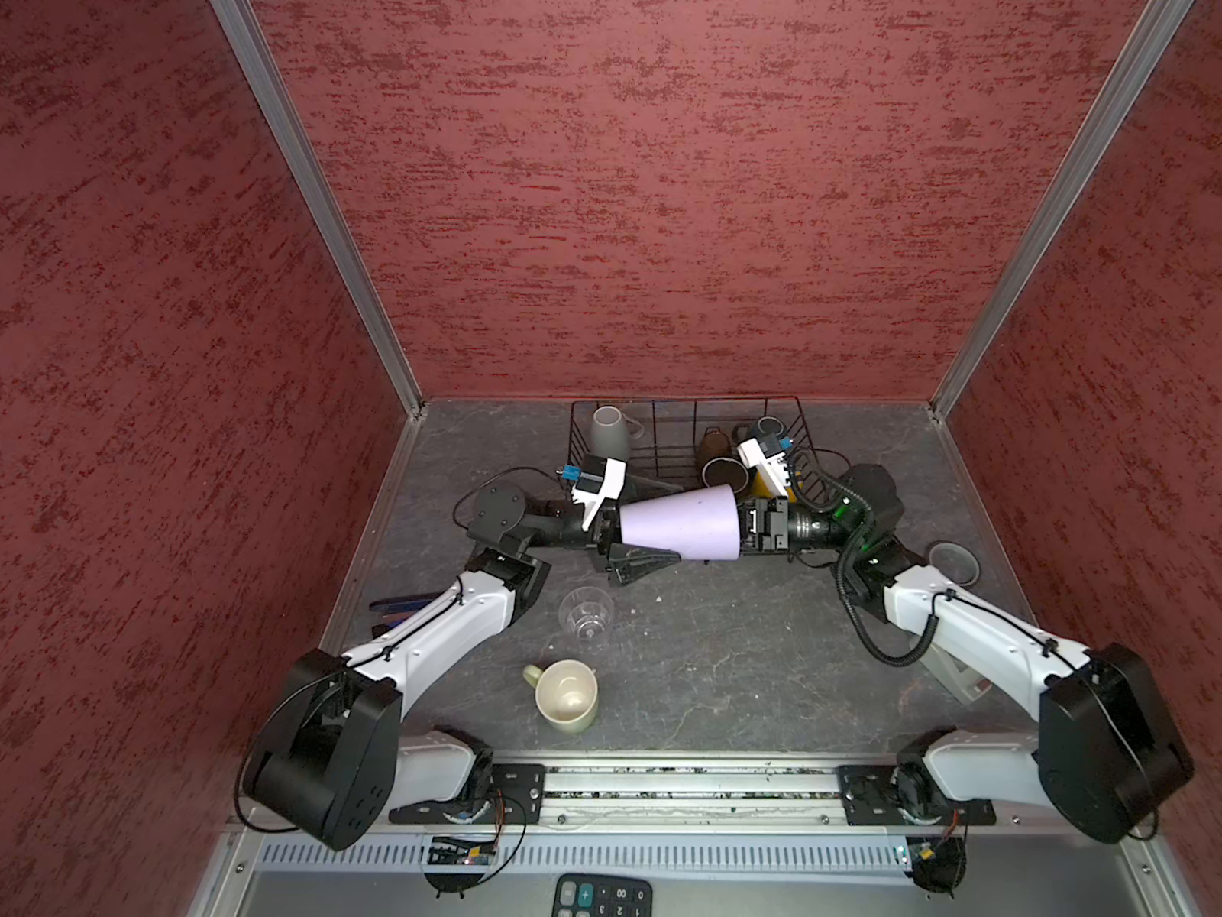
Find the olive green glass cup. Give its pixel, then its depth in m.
(714, 442), 1.040 m
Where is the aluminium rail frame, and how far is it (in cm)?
(753, 814), 74.1 cm
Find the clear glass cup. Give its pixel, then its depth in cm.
(589, 608), 88.0 cm
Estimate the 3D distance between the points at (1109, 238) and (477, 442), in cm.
114.9
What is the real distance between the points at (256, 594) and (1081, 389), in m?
1.284
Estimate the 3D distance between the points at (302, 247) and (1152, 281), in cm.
125.6
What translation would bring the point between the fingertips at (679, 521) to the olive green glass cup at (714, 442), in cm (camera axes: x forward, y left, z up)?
39.6, -8.4, 10.2
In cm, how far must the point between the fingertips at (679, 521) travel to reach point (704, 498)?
4.4
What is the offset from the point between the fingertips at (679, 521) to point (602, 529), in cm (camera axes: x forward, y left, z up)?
-2.1, 8.8, -0.7
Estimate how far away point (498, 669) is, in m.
0.864
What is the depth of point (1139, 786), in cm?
41.9
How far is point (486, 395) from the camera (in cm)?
128.0
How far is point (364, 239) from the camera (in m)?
0.979
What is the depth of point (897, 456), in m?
1.158
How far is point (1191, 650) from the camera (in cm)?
69.8
